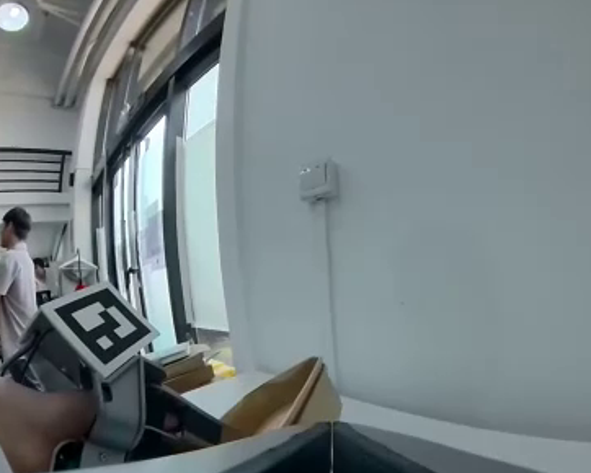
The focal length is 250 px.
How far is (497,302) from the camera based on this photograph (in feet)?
1.120

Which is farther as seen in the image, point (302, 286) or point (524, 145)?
point (302, 286)

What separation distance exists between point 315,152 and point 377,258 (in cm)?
30.8

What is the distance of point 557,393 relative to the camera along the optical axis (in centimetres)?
23.0

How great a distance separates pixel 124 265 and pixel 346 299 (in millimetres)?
2489

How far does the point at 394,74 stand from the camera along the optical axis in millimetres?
515

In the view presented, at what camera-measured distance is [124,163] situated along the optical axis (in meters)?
2.445

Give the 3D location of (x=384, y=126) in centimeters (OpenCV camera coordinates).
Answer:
(18.6, -25.0, 52.0)

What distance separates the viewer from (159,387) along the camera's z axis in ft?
0.490

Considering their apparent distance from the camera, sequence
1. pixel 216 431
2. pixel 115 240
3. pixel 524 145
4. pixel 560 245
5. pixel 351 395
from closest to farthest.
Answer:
pixel 216 431 → pixel 560 245 → pixel 524 145 → pixel 351 395 → pixel 115 240

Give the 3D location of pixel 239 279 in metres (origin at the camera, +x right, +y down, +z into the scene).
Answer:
(-0.170, 0.124, 0.729)

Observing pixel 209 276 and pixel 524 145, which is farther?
pixel 209 276

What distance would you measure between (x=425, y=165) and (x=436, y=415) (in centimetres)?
52.2

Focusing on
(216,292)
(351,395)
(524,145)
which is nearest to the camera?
(524,145)

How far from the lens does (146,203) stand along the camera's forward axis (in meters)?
2.039

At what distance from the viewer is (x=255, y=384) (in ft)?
1.939

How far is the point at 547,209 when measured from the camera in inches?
12.16

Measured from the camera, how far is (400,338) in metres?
0.445

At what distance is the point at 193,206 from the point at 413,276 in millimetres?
1458

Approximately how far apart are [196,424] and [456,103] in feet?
2.105

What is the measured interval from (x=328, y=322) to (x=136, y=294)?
2.175m

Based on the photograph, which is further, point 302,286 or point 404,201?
point 302,286

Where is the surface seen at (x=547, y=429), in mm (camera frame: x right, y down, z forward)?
(470, 336, 218)
